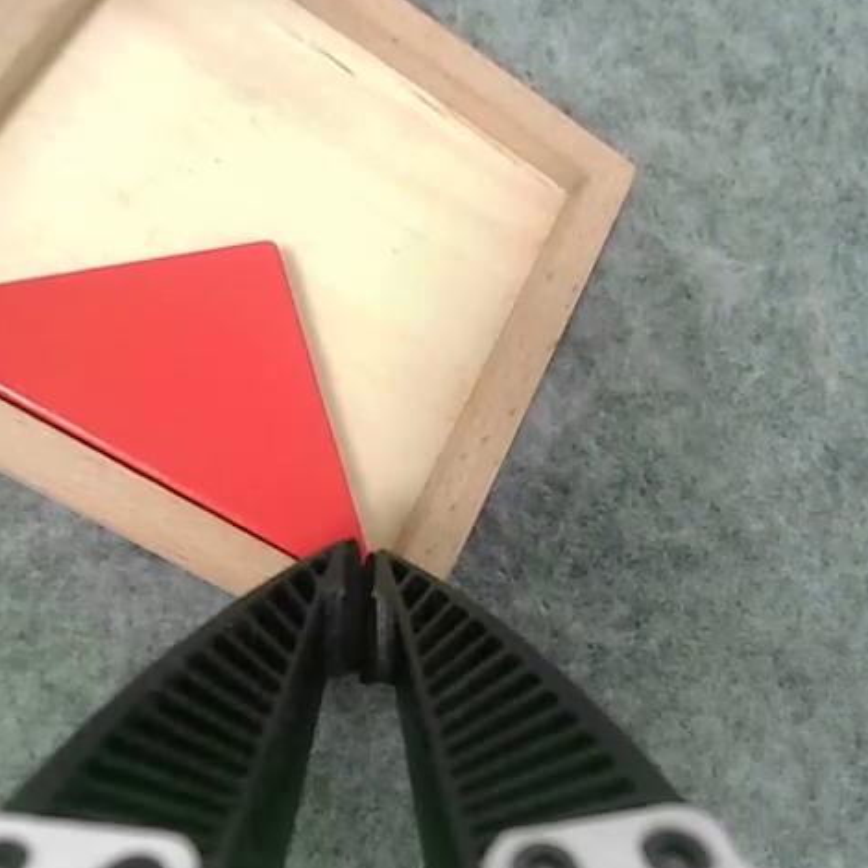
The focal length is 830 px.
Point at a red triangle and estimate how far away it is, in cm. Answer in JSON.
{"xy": [152, 383], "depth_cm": 14.0}
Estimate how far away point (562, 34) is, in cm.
19.7
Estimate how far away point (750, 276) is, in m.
0.20
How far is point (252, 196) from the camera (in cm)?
16.5
